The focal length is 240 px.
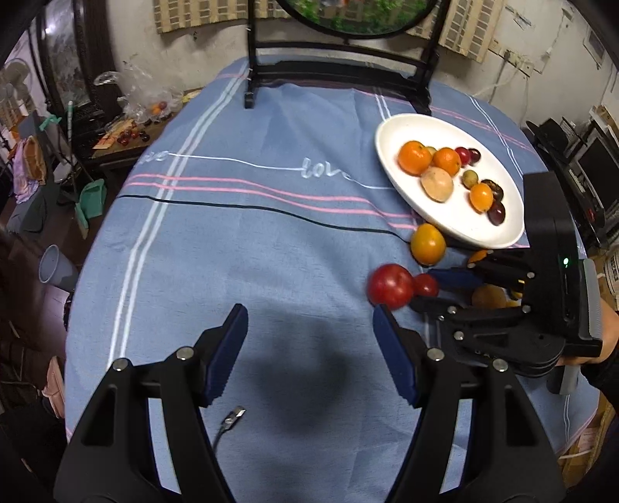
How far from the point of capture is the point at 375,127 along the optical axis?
1.108 ft

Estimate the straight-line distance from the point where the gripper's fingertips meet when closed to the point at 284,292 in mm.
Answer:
79

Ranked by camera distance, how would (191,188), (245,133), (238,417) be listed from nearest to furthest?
(238,417) → (191,188) → (245,133)

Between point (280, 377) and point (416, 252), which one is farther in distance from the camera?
point (416, 252)

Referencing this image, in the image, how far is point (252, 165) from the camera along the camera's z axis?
10.85 inches

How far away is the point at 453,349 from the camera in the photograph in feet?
0.422

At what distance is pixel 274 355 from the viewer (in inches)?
7.08

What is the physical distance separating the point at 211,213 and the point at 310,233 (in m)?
0.108

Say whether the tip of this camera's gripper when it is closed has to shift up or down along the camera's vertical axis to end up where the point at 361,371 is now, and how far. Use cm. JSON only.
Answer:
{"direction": "down", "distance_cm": 7.2}

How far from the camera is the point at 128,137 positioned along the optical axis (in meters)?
0.721

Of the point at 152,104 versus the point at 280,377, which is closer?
the point at 280,377

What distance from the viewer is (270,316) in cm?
19.5

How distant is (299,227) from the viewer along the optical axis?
0.238 m

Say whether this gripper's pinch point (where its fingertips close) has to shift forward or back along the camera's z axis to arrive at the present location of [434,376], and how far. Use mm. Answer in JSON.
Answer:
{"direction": "back", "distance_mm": 67}

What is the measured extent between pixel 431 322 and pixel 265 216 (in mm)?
198

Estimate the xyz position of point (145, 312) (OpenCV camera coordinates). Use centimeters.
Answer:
(-15.7, 6.4, 18.1)

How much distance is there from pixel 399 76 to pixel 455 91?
27.0 centimetres

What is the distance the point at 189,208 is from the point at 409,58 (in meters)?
0.466

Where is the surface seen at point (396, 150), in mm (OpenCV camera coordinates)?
(122, -132, 299)

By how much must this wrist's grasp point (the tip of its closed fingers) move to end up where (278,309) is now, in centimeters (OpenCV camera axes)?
(-2.6, 2.0, 6.8)

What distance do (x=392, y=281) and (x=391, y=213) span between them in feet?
0.338

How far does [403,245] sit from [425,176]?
0.326 ft

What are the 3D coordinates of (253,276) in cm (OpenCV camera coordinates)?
(-5.1, 2.9, 21.1)

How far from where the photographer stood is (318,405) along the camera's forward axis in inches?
6.35

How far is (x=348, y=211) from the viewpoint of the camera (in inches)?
9.89

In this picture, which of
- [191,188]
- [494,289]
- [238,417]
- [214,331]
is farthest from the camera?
[191,188]
